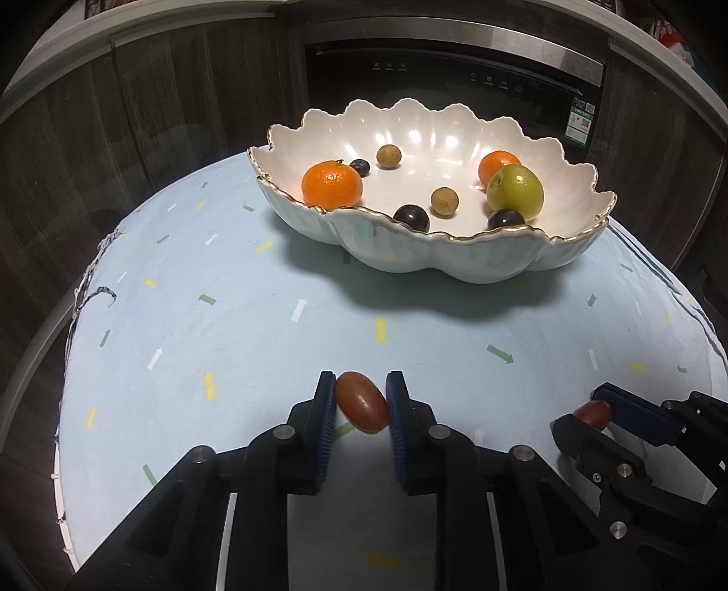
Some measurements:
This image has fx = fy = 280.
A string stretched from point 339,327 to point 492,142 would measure two hundred seventy-one millimetres.
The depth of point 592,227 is ninety-six millimetres.
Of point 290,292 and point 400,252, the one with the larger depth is point 290,292.
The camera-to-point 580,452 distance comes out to eighty-one millimetres.
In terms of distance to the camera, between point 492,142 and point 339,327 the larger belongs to point 492,142.
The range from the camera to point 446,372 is one hundred thirty millimetres.
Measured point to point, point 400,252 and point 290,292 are seventy-eight millimetres apart.
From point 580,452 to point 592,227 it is one hundred four millimetres.
